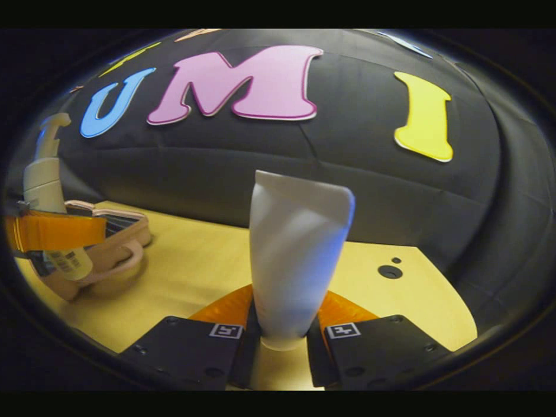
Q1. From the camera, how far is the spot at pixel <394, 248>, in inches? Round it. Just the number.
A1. 16

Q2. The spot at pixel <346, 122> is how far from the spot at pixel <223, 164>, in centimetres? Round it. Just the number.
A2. 28

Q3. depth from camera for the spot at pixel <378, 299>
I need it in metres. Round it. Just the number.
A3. 0.22

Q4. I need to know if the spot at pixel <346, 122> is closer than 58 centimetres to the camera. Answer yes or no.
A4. yes

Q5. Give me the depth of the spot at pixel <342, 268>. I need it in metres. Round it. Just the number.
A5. 0.30

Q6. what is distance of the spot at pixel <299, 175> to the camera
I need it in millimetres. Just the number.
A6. 367

